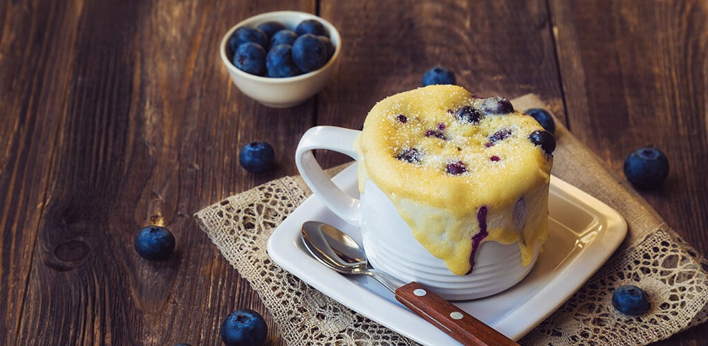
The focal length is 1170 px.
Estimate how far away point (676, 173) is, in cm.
58.4
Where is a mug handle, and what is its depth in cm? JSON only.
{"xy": [319, 174], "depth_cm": 50.4}
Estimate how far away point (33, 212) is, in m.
0.561
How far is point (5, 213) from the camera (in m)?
0.559
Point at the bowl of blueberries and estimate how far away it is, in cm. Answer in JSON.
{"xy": [281, 56], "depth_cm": 60.2}
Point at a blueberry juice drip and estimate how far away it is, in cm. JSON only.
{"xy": [478, 235], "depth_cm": 45.9}
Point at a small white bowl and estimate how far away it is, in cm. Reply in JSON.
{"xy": [285, 84], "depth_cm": 60.1}
